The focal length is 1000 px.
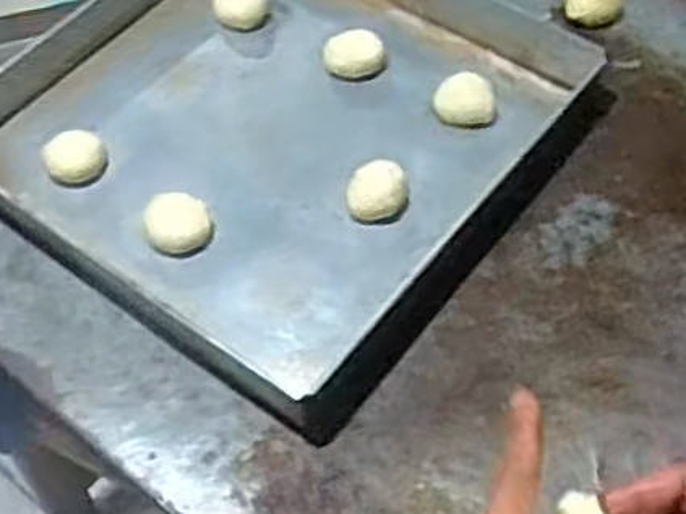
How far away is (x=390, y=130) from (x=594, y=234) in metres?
0.22

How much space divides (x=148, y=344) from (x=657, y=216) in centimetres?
46.0

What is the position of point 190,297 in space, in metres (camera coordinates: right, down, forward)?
(-0.128, 0.034, 0.835)

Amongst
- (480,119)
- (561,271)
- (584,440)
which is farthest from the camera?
(480,119)

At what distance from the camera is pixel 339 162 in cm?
94.4

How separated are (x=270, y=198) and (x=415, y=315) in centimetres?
19.4

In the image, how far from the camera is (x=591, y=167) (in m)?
0.91

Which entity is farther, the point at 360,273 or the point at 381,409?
the point at 360,273

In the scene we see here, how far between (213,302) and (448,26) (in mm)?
419

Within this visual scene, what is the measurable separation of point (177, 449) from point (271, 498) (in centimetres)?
8.4

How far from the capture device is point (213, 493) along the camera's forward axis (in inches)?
29.28

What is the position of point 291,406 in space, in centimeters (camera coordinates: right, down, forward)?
(-3.9, 11.1, 73.8)

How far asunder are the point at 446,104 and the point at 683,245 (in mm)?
253

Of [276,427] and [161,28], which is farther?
[161,28]

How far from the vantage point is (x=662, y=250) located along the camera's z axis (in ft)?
2.88

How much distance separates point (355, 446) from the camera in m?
0.77

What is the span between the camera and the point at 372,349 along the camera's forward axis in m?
0.77

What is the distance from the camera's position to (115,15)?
3.266 feet

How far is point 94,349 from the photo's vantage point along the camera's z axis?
81.7 centimetres

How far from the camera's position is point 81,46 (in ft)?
3.21

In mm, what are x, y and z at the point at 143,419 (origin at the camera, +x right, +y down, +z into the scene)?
(-157, 128, 781)

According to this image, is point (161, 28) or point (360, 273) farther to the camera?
point (161, 28)

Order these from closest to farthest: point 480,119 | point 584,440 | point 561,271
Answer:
point 584,440, point 561,271, point 480,119
